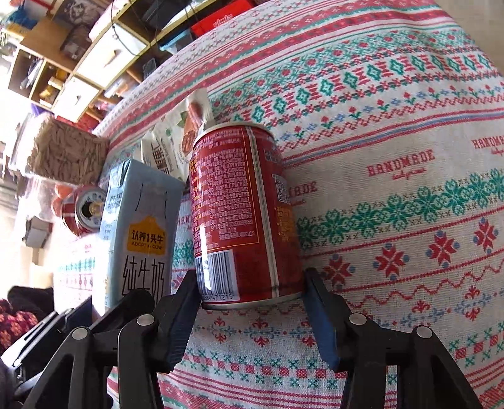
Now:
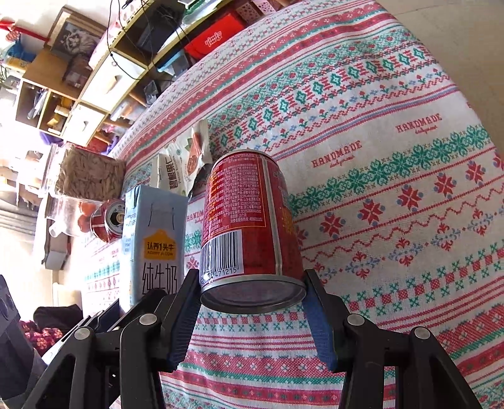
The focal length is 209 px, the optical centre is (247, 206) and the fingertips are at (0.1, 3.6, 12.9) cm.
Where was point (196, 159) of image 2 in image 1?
[195, 134]
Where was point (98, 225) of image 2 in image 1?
[69, 214]
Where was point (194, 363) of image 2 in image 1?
[178, 400]
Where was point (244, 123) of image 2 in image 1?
[268, 103]
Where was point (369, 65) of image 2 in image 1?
[435, 60]
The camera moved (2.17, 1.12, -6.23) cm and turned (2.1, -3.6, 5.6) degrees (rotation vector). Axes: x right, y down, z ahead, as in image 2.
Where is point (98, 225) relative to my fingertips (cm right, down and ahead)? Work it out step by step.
Match in image 1: (69, 214)
Lens distortion: too large to triangulate
Depth ≈ 26.0 cm
Right of the camera ≈ -23.0 cm
Down from the camera ≈ 2.9 cm
From the fingertips = (right, down, depth) - fingertips = (-23.0, 2.9, 26.0) - (0.1, 3.6, 12.9) = (-23.1, -0.7, 13.1) cm
Would the fingertips close on that exact spot? no
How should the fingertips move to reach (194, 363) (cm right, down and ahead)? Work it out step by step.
Match in image 1: (178, 400)
Lens distortion: too large to triangulate
Depth ≈ 18.4 cm
Right of the camera ≈ -6.1 cm
Down from the camera ≈ 18.1 cm
From the fingertips = (right, down, depth) - fingertips = (-6.1, 18.1, 18.4) - (0.1, 3.6, 12.9) = (-6.2, 14.5, 5.5) cm
Would the fingertips close on that exact spot? no
